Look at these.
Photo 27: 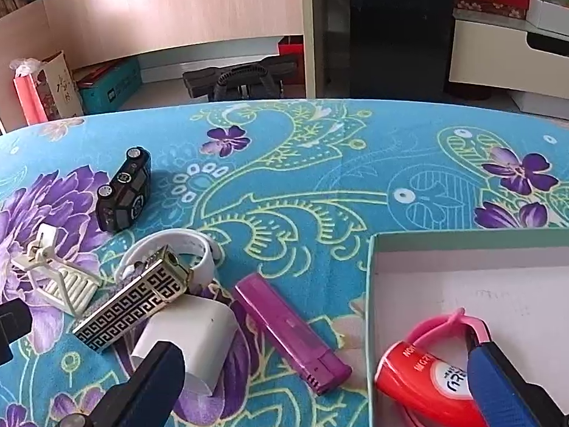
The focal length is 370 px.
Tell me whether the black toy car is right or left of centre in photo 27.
left
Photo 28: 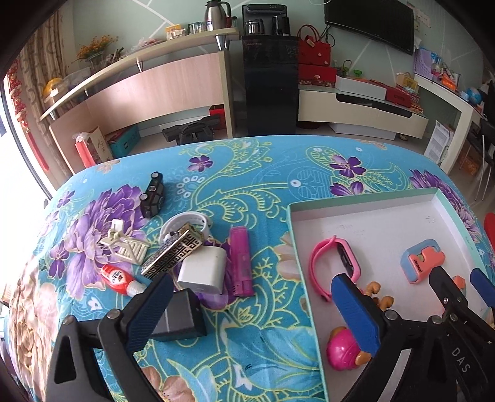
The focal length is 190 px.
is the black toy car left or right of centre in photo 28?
left
